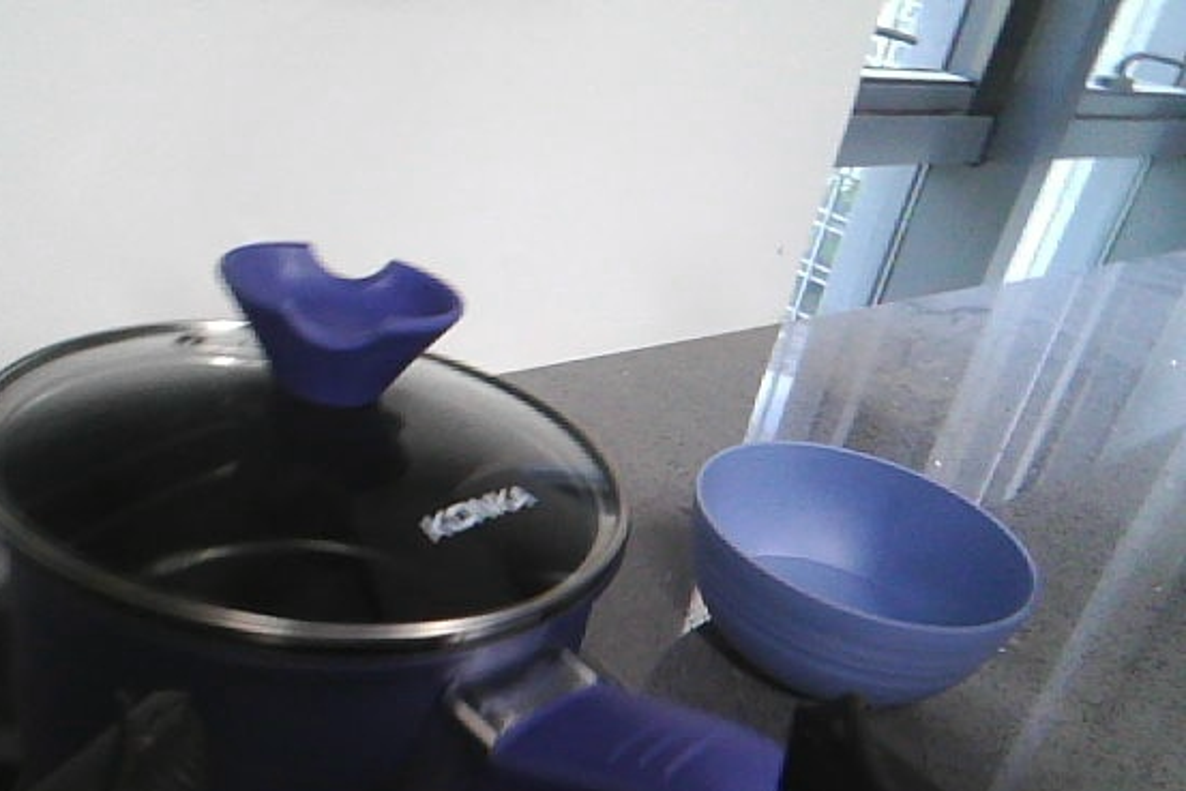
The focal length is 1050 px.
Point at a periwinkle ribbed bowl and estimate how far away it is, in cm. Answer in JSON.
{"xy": [850, 573], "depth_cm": 52.5}
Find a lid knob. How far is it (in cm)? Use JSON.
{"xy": [339, 337], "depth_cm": 24.5}
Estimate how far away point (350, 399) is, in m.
0.26
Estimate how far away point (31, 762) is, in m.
0.27
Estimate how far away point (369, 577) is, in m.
0.23
